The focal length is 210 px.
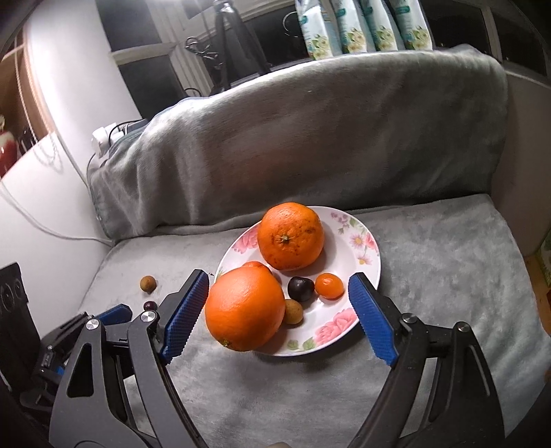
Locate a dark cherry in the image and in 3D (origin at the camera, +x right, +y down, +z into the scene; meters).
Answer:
[300,288], at (0.023, 0.068, 0.196)

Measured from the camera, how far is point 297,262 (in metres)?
0.21

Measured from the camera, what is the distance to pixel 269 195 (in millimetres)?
300

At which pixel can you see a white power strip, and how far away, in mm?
[103,138], 305 mm

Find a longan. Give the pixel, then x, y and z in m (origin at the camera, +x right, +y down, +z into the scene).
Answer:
(293, 312), at (0.015, 0.086, 0.180)

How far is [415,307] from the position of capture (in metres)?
0.15

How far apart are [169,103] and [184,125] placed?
78.7 cm

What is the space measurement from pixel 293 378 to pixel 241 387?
52mm

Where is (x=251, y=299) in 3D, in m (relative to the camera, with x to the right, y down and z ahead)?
(-0.018, 0.058, 0.141)

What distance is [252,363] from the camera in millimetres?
169

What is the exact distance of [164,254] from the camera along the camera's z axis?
1.166ft

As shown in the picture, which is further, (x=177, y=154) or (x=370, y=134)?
(x=177, y=154)

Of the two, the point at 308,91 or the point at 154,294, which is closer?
the point at 308,91

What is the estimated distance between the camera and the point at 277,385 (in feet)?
0.48

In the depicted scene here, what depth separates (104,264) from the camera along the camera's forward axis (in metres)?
0.42

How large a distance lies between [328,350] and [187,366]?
0.16 m

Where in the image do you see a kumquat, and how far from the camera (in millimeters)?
[330,285], 187 millimeters

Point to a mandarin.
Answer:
[257,264]

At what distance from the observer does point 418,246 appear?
0.20 m

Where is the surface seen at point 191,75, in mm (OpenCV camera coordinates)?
(-418, -704, 815)

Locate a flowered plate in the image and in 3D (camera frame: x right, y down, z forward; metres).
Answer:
[372,255], at (0.091, 0.036, 0.185)

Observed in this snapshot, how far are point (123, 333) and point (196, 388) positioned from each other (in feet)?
0.53
